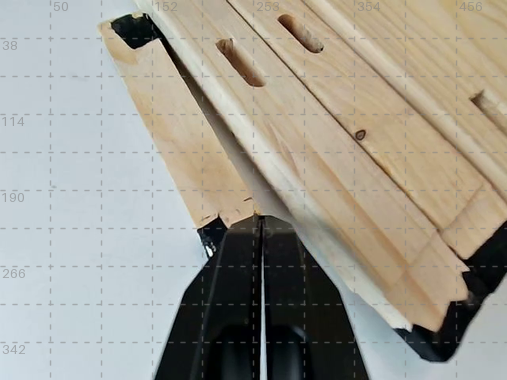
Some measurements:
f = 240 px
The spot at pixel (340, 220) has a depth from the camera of 0.10 metres.
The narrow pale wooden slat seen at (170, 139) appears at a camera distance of 0.11 metres.
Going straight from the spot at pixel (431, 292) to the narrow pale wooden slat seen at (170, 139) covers 0.12 metres.
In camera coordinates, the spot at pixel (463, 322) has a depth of 0.08 metres.
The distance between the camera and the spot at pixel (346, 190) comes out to 0.10 metres.
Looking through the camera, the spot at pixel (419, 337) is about 0.08 metres away.
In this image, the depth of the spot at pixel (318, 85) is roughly 0.12 metres.
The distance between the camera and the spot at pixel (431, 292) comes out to 0.09 metres.
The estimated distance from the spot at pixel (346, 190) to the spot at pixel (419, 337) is 0.06 metres.
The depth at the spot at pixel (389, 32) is 0.14 metres.
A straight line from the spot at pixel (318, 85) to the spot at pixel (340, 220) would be 0.07 metres long.
